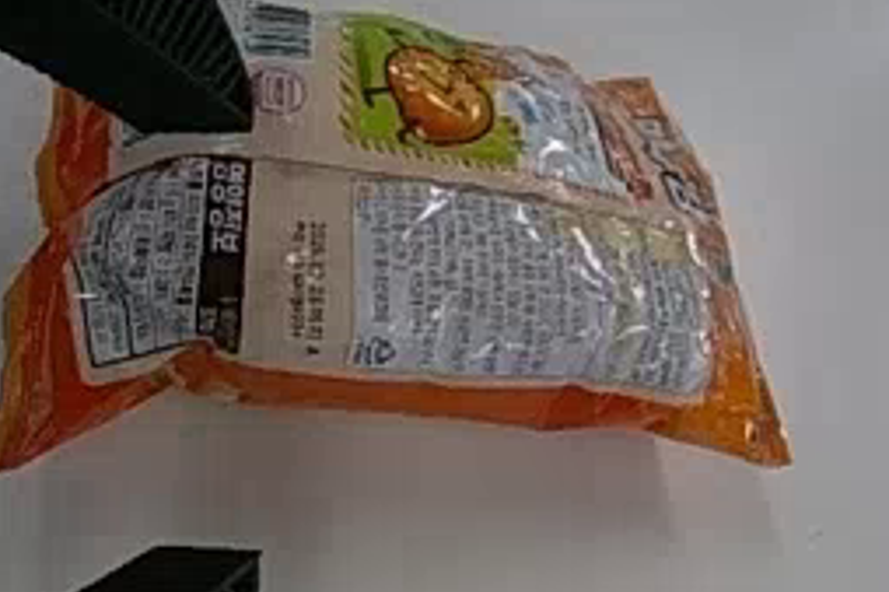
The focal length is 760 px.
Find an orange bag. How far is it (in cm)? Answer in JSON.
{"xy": [488, 288], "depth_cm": 20.5}
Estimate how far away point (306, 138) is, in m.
0.200
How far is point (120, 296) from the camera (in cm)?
17.6
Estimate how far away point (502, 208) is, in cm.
21.6
